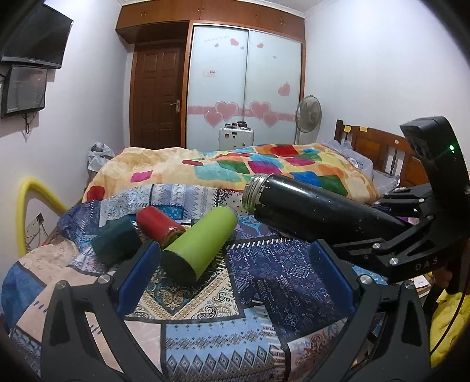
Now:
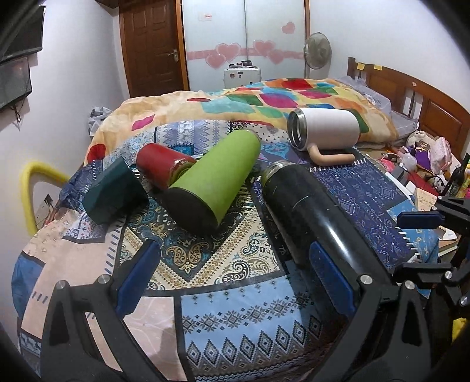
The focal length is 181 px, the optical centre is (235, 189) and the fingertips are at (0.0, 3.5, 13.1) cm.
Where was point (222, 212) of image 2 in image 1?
[201, 271]
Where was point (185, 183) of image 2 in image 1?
[176, 249]
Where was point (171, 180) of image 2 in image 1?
[165, 243]
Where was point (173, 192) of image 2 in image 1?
[167, 254]
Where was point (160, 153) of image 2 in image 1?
[158, 219]
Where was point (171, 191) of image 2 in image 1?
[165, 253]
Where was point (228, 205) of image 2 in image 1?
[206, 266]
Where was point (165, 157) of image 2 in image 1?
[162, 222]
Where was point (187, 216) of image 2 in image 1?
[175, 271]
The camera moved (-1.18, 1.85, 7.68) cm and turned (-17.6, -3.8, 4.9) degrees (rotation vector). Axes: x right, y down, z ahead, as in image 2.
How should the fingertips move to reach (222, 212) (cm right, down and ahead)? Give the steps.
In image 1: (201, 271)
Lens distortion: small
Corrected for the turn = (201, 271) rotated by (17.6, 3.8, -4.9) degrees = (220, 212)
Shift in x = 220 - 222 = -2 px, too small to triangulate
Depth: about 17.6 cm
Right of the camera = (x - centre x) * depth / focal length = (222 - 235) * 17.6 / 181 = -1.3 cm
Down from the camera = (y - centre y) * depth / focal length = (212 - 189) * 17.6 / 181 = 2.2 cm
From the fingertips = (right, down, depth) - fingertips = (-1.3, 2.2, 17.6) - (0.0, 3.5, 13.1) = (-1.3, -1.3, 4.5) cm
Between the fingers? no
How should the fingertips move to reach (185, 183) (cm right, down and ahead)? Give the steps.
In image 1: (176, 249)
Lens distortion: too large to triangulate
Depth: about 16.2 cm
Right of the camera = (x - centre x) * depth / focal length = (185 - 235) * 16.2 / 181 = -4.5 cm
Down from the camera = (y - centre y) * depth / focal length = (183 - 189) * 16.2 / 181 = -0.5 cm
From the fingertips = (right, down, depth) - fingertips = (-4.5, -0.5, 16.2) - (0.0, 3.5, 13.1) = (-4.5, -4.0, 3.1) cm
Between the fingers? no
